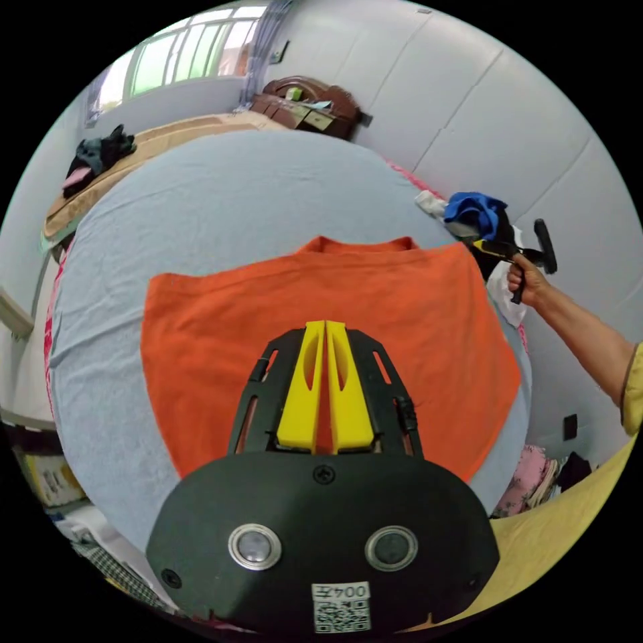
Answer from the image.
> camera to point (220, 254) distance pls
25.3 cm.
> camera to point (390, 213) distance pls
47.3 cm.
> camera to point (226, 329) distance pls
20.8 cm.
> camera to point (388, 233) distance pls
41.8 cm.
> camera to point (395, 277) distance pls
34.9 cm.
> camera to point (204, 176) distance pls
31.8 cm.
